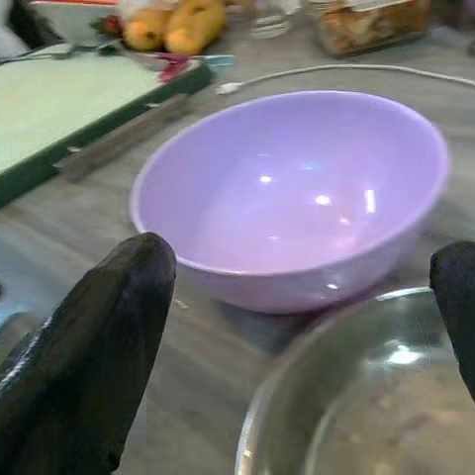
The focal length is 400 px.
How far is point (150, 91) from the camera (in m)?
0.404
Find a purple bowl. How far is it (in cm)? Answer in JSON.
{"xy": [293, 198], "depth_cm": 23.2}
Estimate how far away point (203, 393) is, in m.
0.167
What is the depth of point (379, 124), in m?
0.203
